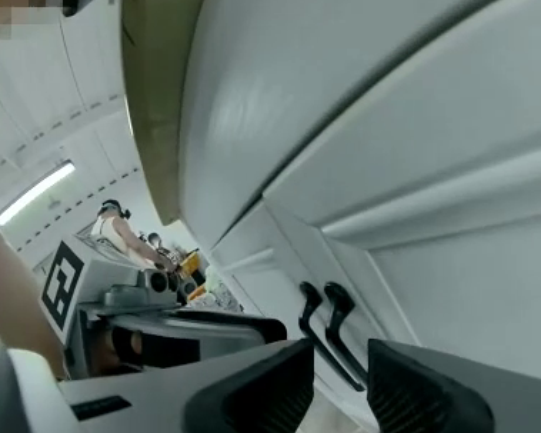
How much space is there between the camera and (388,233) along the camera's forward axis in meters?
0.074

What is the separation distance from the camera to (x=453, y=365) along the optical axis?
4.9 cm

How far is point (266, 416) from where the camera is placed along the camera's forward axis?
69mm

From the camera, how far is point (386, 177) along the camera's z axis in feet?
0.174

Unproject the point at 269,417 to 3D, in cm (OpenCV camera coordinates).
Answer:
(-0.7, 8.1, 6.9)

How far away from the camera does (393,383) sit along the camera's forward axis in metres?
0.065

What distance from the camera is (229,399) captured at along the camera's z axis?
0.191ft

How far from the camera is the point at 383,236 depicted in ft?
0.257

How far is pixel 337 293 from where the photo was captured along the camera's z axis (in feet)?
0.366

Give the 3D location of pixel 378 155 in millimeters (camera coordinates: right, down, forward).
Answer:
(29, -18, 53)

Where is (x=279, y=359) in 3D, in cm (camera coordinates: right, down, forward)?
(0.0, 6.3, 8.6)

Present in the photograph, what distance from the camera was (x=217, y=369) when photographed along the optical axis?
7.4 cm
